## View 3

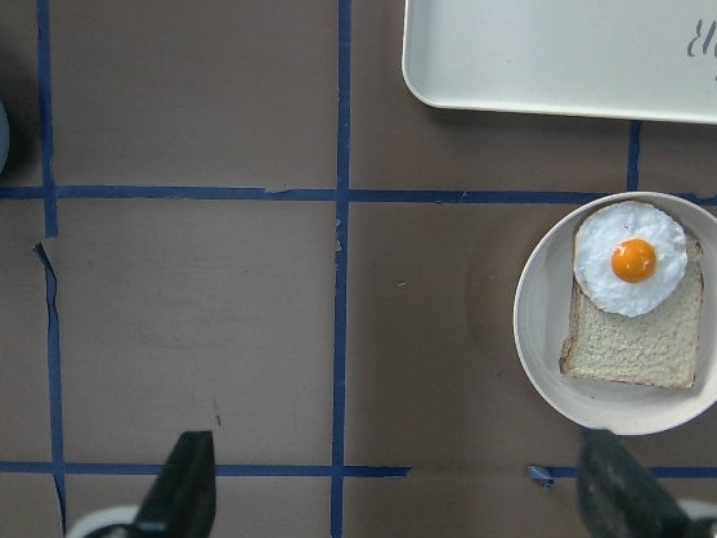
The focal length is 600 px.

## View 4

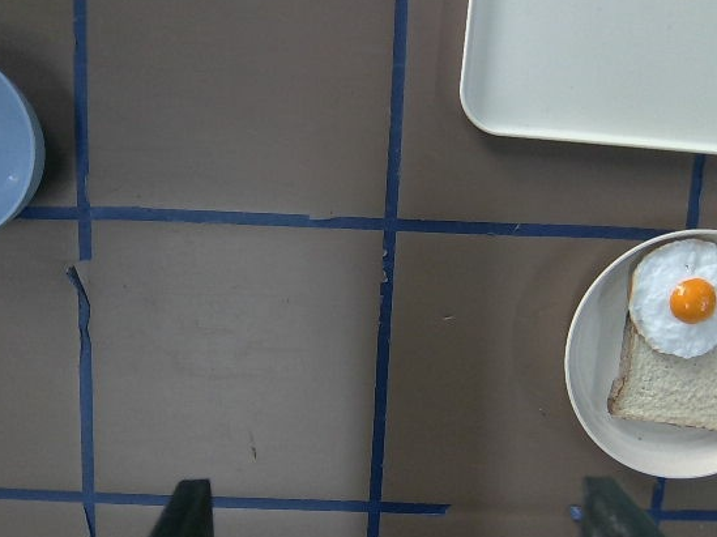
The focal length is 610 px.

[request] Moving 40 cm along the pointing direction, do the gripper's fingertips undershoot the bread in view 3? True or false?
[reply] false
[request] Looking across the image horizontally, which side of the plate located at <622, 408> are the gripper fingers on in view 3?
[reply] left
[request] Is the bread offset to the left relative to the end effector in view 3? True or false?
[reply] false
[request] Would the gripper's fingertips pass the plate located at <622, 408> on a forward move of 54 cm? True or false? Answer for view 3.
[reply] true
